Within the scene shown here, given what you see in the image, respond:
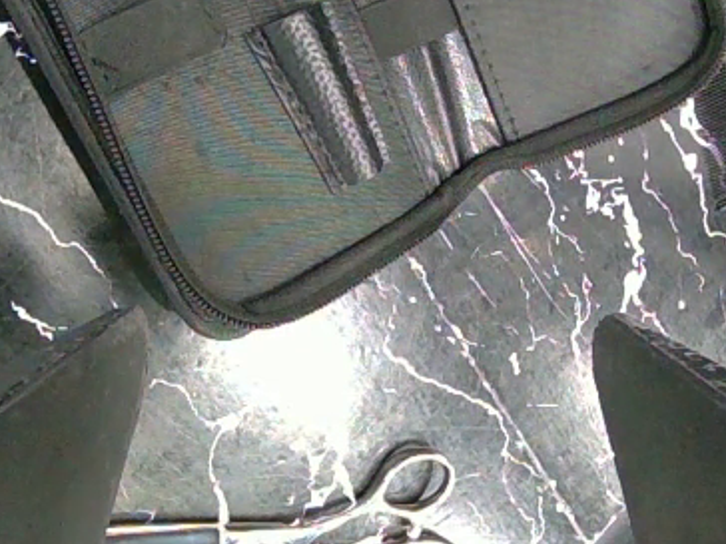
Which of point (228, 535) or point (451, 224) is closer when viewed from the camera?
point (228, 535)

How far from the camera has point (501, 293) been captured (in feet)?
0.94

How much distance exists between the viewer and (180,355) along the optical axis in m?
0.24

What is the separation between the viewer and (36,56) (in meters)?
0.19

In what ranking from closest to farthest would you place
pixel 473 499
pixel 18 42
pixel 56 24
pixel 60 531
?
pixel 60 531
pixel 56 24
pixel 18 42
pixel 473 499

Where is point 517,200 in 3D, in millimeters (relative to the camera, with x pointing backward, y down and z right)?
(-282, -26, 56)

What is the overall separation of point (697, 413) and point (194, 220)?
0.15 m

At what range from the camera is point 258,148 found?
0.22 meters

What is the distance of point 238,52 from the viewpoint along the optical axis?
218 millimetres

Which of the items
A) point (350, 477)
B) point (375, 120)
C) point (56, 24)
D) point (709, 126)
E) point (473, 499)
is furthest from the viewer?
point (709, 126)

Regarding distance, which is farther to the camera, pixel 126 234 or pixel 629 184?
pixel 629 184

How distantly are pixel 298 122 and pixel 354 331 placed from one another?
7.3cm

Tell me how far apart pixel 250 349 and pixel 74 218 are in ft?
0.22

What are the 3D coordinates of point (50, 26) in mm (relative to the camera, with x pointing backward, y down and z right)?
(-185, -59, -75)

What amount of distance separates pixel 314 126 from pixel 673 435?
0.15 metres

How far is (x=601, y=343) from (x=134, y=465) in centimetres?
15.0

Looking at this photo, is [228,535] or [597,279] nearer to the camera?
[228,535]

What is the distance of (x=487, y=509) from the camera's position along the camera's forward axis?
0.30 metres

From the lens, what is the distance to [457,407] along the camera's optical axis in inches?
11.17

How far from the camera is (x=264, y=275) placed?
0.23 m

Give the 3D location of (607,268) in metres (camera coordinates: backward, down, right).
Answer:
(-0.305, -0.002, 0.096)

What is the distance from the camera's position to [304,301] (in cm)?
23.0

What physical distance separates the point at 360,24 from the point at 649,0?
0.325ft
